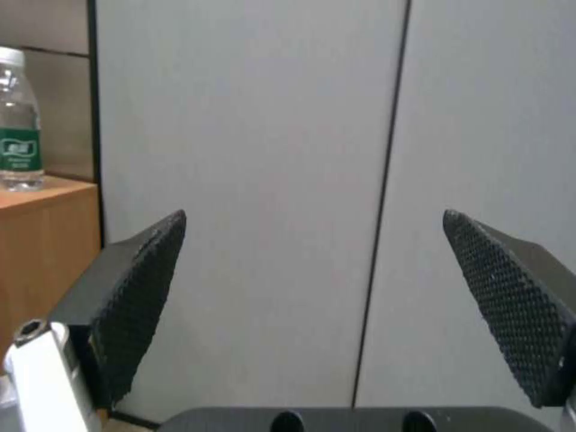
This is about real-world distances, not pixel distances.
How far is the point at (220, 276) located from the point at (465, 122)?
About 435 millimeters, straight-line.

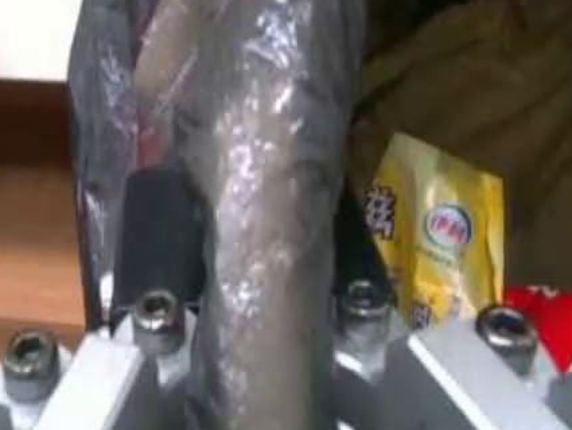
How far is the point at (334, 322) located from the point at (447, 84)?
About 178 millimeters, straight-line.

